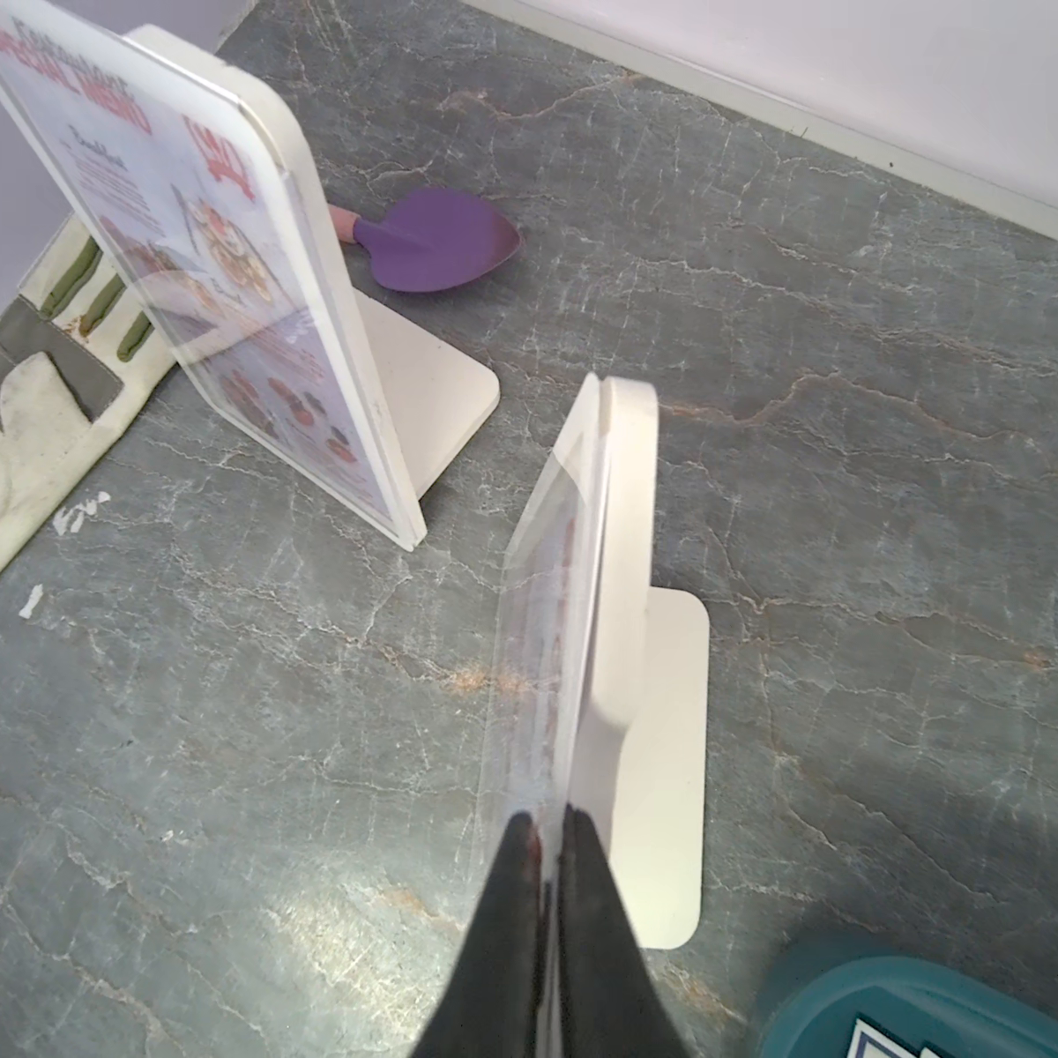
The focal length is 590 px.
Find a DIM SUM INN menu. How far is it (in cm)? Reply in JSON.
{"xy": [159, 160], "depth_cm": 17.9}
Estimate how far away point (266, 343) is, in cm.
23.4
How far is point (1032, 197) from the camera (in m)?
0.33
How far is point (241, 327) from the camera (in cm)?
23.7
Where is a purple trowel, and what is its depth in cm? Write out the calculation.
Pixel: (441, 240)
Edges: (368, 252), (510, 223)
Apparent size = √((510 - 368)² + (252 - 223)²) = 145 px
True size ≈ 9.3 cm
Distance from the camera = focal length × true size / apparent size = 590 × 9.3 / 145 = 37.8 cm
